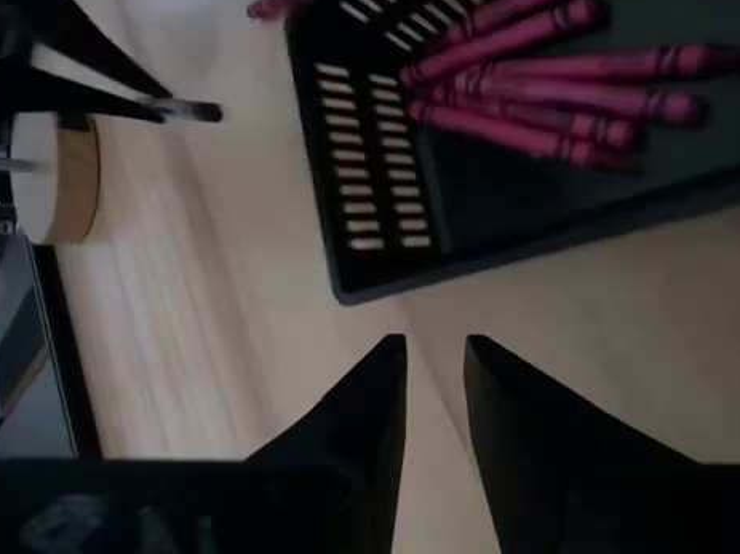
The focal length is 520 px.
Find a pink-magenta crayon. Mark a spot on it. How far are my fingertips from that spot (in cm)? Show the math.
Where the fingertips would meet: at (441, 361), depth ≈ 11.0 cm
Pink-magenta crayon: at (566, 19), depth ≈ 17.1 cm
Forward = object depth - fingertip depth = 17.1 - 11.0 = 6.1 cm
Right of the fingertips ≈ 4.8 cm
Down from the fingertips ≈ -10.3 cm
Straight-line distance = sqrt(forward^2 + right^2 + down^2) = sqrt(6.1^2 + 4.8^2 + (-10.3)^2) = 12.9 cm
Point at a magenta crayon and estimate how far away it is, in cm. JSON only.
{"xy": [619, 133], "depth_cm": 16.2}
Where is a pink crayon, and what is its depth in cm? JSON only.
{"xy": [686, 61], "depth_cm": 14.7}
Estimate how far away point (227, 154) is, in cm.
31.7
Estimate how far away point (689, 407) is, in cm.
15.7
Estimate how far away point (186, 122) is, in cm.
34.8
